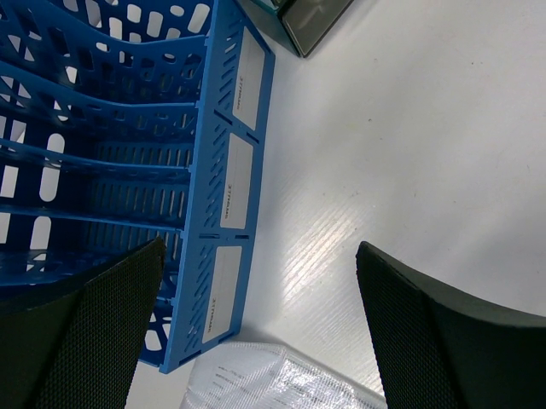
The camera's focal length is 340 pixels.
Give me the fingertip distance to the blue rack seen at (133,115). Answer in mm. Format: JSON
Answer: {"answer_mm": 229}
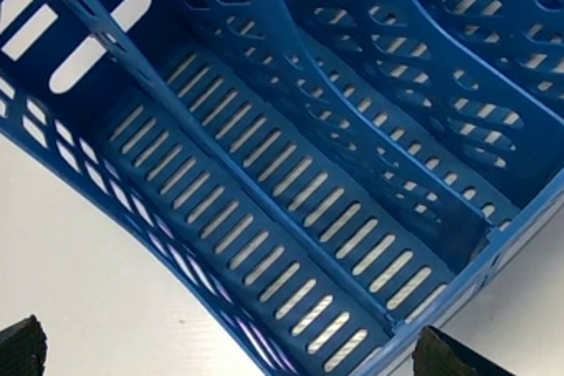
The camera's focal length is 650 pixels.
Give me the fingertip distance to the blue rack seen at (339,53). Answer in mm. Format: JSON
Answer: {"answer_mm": 285}
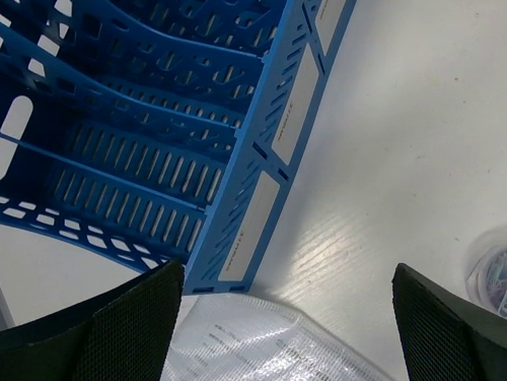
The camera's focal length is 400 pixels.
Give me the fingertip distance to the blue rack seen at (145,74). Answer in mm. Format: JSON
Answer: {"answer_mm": 311}
